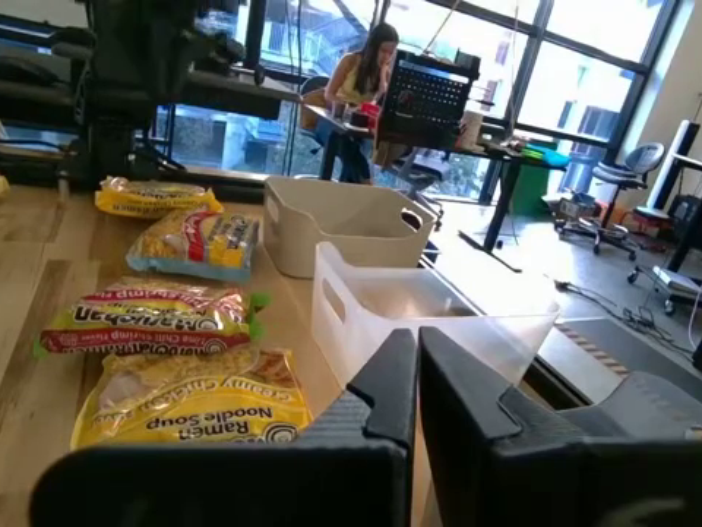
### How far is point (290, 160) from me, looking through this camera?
324.6 centimetres.

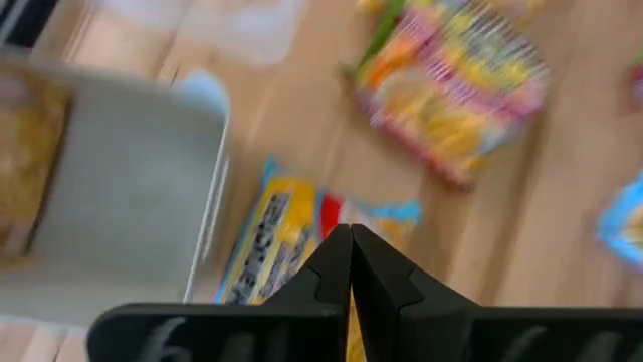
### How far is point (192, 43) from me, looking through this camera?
25.4 centimetres.

